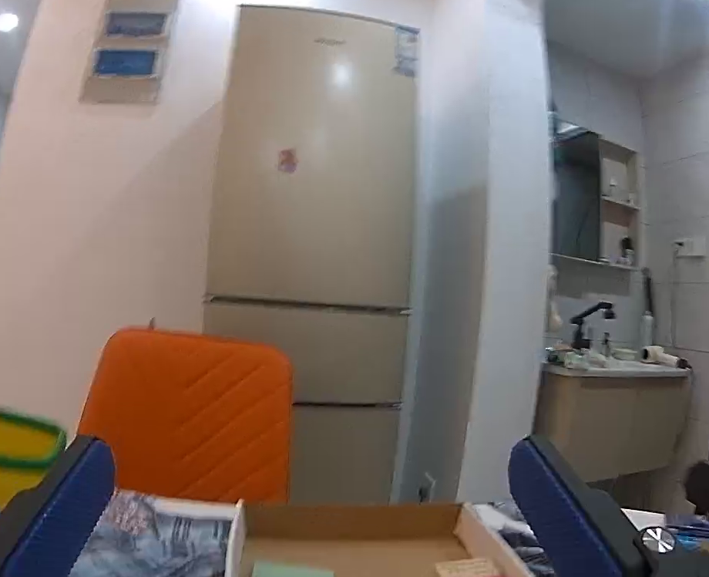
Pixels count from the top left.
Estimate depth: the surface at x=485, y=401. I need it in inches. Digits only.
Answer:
53.5
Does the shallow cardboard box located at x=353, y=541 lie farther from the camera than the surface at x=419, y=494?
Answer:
No
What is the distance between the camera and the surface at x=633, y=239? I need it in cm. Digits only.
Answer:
201.3
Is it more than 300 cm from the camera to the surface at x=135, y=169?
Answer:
No
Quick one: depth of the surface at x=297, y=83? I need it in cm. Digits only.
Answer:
115.4
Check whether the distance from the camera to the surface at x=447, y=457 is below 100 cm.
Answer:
No
